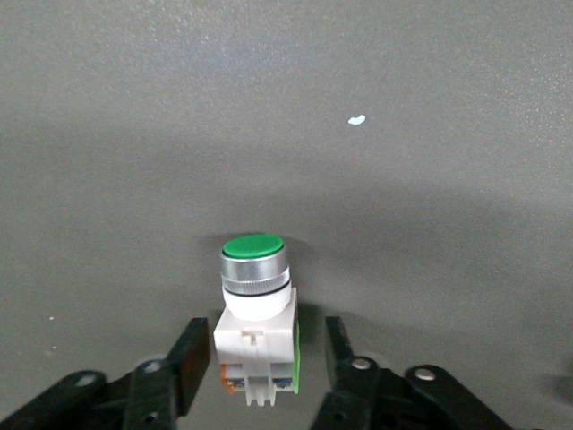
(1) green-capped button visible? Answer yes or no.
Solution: Yes.
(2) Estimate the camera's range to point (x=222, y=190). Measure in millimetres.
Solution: About 154 millimeters.
